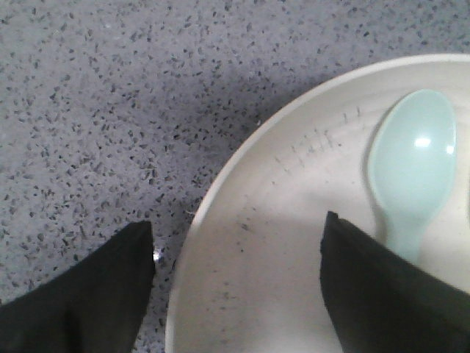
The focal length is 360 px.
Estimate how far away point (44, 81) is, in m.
0.159
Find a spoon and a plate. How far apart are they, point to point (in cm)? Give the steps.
Spoon: pixel (412, 157), depth ≈ 14.5 cm
Plate: pixel (247, 294), depth ≈ 14.7 cm
Difference across the image ≈ 8.6 cm
Depth difference = 14.7 − 14.5 = 0.2 cm
Distance = √(difference across the image² + depth difference²) = √(8.6² + 0.2²) = 8.6 cm
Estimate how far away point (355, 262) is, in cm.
9.2
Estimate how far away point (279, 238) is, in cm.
15.0
